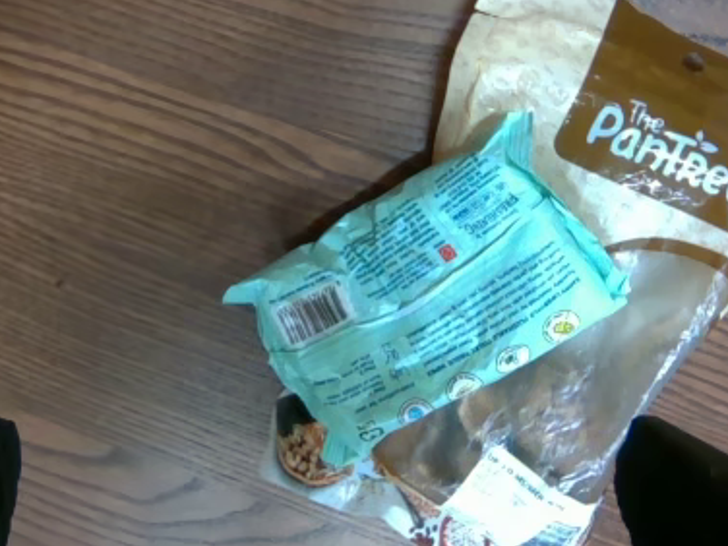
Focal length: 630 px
Operator: Let's figure out how wide the teal packet near (455, 277) is. Tell me briefly.
Robot: 0.073 meters wide.
Operator: Give the true size of the teal packet near (455, 277) along its longest axis. Tell me briefly.
Robot: 0.113 meters end to end.
Operator: depth of the teal packet near (455, 277)
Tell me briefly.
Robot: About 0.215 meters from the camera.
